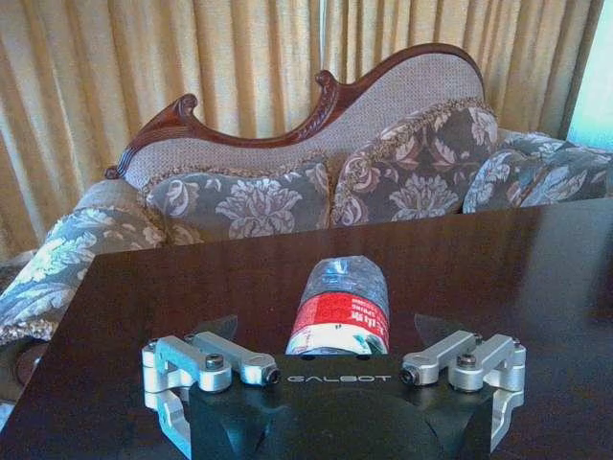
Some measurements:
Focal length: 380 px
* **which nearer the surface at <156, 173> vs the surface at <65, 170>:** the surface at <156, 173>
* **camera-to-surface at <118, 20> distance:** 1.7m
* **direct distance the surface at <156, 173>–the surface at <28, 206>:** 1.0m
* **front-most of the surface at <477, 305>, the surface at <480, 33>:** the surface at <477, 305>
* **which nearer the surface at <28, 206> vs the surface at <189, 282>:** the surface at <189, 282>
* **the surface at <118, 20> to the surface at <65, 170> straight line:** 0.8m
